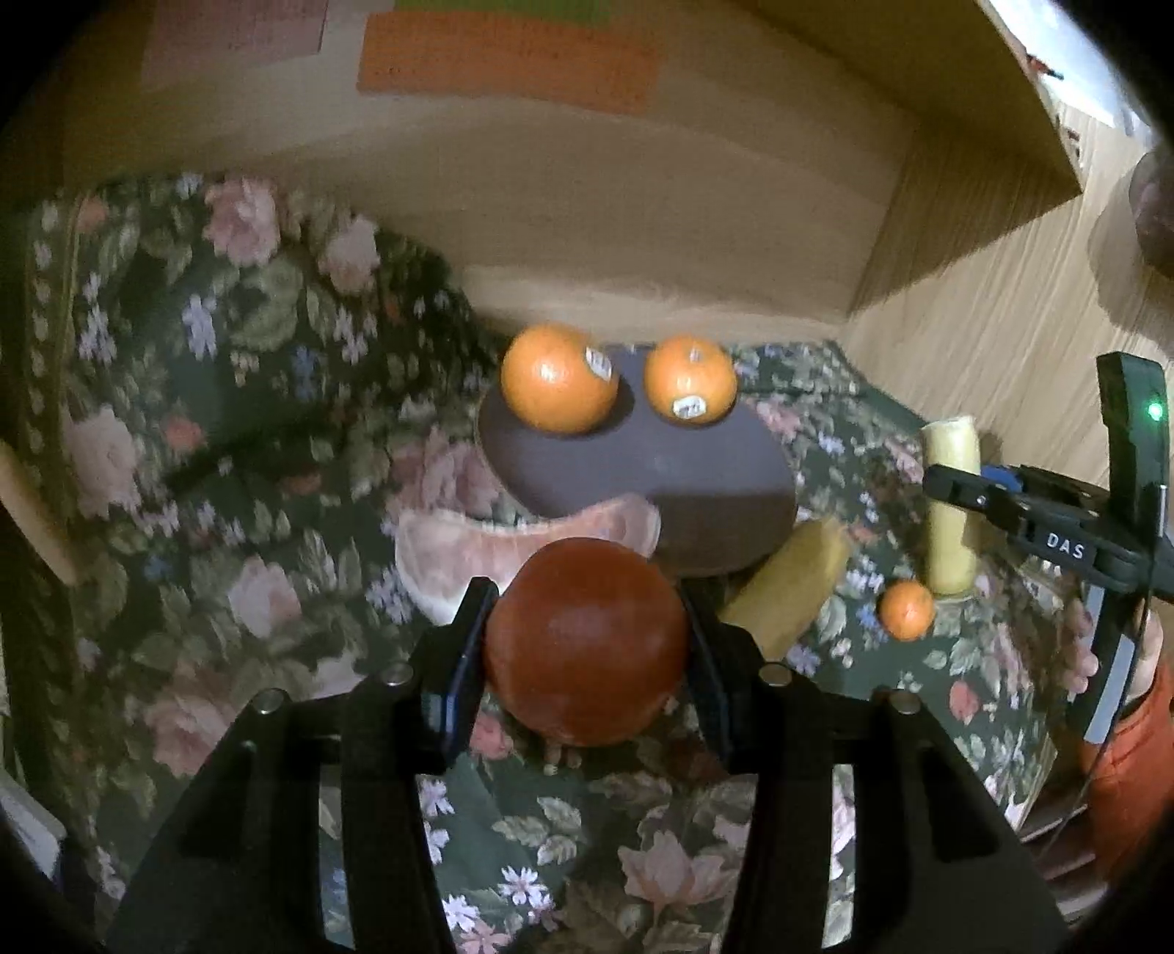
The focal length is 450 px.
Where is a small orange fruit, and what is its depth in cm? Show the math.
Location: (560, 382)
Endpoints: (514, 338), (599, 423)
Size in the image = √((599 − 514)² + (423 − 338)²) = 120 px
True size ≈ 6.7 cm
Distance from the camera = focal length × true size ÷ size in the image = 450 × 6.7 ÷ 120 = 25.1 cm
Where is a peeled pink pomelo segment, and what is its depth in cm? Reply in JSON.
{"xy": [442, 548], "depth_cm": 17.0}
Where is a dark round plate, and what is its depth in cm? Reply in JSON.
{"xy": [719, 481], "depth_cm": 26.4}
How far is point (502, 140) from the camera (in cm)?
24.3
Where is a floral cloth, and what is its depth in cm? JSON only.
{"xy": [242, 372], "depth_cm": 16.4}
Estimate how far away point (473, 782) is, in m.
0.123
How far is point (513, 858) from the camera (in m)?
0.103
